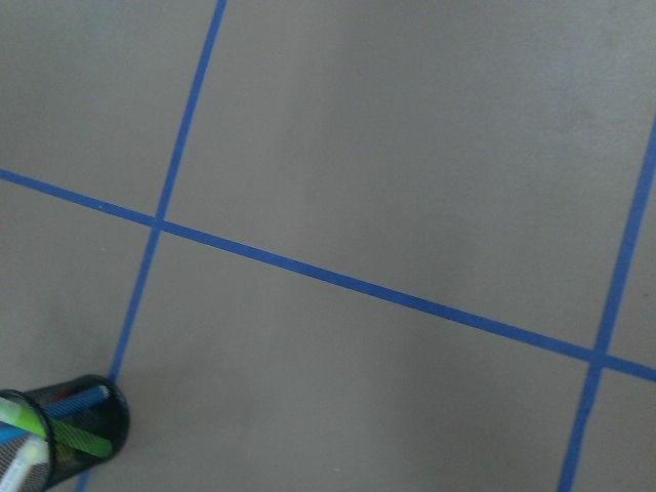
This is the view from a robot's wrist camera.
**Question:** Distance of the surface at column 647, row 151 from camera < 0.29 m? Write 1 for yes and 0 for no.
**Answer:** 0

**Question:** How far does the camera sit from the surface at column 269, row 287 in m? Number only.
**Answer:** 0.42

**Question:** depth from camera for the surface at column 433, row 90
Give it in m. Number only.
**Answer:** 0.41

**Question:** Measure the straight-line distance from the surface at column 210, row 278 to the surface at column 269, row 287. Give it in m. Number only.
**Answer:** 0.06

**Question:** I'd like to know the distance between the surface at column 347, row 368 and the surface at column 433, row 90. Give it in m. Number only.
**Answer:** 0.25

